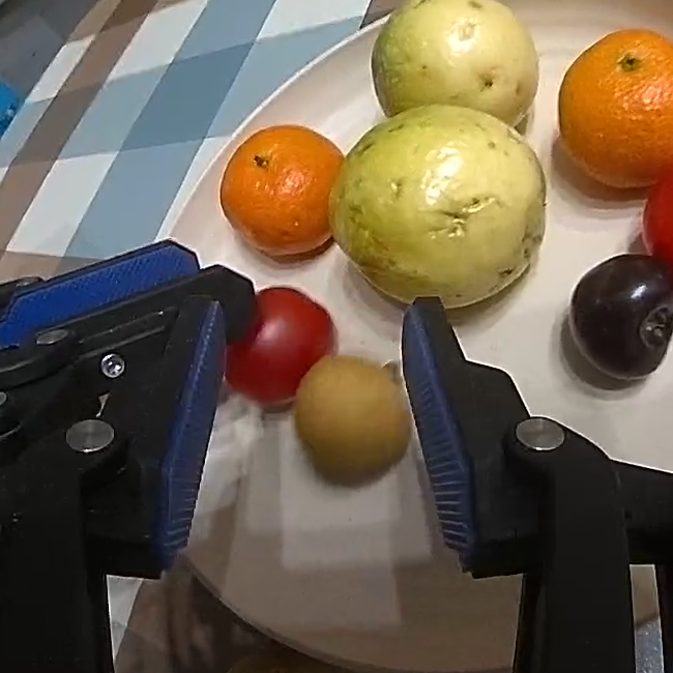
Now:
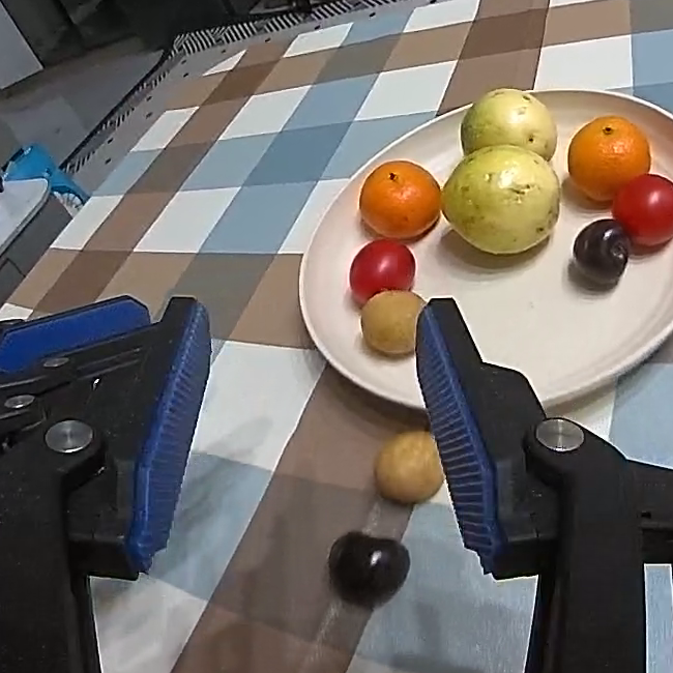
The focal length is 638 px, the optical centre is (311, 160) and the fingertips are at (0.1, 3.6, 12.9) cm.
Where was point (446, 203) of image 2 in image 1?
[335, 220]
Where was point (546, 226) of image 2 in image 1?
[519, 261]
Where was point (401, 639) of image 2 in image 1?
out of view
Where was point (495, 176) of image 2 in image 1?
[410, 185]
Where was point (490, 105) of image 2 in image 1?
[410, 23]
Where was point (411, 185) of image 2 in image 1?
[293, 171]
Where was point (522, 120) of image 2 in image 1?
[468, 49]
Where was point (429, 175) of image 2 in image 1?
[327, 144]
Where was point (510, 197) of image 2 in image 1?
[442, 226]
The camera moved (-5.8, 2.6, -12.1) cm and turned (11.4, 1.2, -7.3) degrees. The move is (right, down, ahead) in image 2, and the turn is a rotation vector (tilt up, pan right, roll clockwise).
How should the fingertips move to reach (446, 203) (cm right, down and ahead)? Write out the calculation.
In image 1: (335, 220)
Lens distortion: small
Corrected for the turn = (335, 220) rotated by (-11.4, -1.2, 7.3) degrees = (306, 354)
Shift in y = 354 - 203 = 151 px
Pixels from centre = 354 - 160 = 194 px
Depth = (focal length · move down - pixels from centre · move ahead) / shift = (638 · 2.6 - 194 · (-12.1)) / 151 = (1658.8 - (-2347.4)) / 151 = 4006.2 / 151 = 26.5 cm
Right of the camera = (x - centre x) · depth / focal length = (446 - 311) · 26.5 / 638 = 5.6 cm
Down from the camera = (y - centre y) · depth / focal length = (203 - 160) · 26.5 / 638 = 1.8 cm
From the fingertips = (right, down, depth) - fingertips = (5.6, 1.8, 26.5) - (0.1, 3.6, 12.9) = (5.5, -1.8, 13.6) cm
Between the fingers? no
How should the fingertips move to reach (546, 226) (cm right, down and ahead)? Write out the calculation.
In image 1: (519, 261)
Lens distortion: small
Corrected for the turn = (519, 261) rotated by (-11.4, -1.2, 7.3) degrees = (492, 423)
Shift in y = 423 - 226 = 197 px
Pixels from centre = 423 - 160 = 263 px
Depth = (focal length · move down - pixels from centre · move ahead) / shift = (638 · 2.6 - 263 · (-12.1)) / 197 = (1658.8 - (-3182.3)) / 197 = 4841.1 / 197 = 24.6 cm
Right of the camera ≈ 9.5 cm
Down from the camera ≈ 2.7 cm
From the fingertips = (right, down, depth) - fingertips = (9.5, 2.7, 24.6) - (0.1, 3.6, 12.9) = (9.4, -0.9, 11.7) cm
Between the fingers? no
